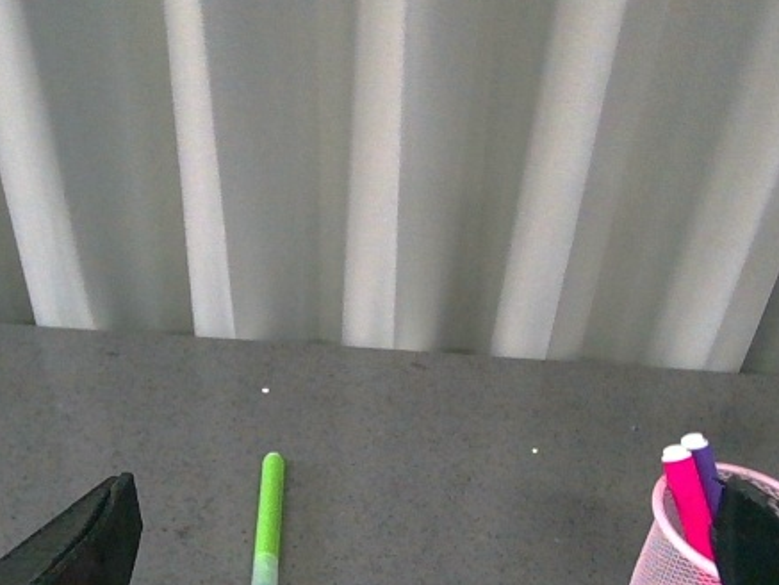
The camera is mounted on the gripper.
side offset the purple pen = right 0.17 m
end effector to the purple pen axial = 0.22 m
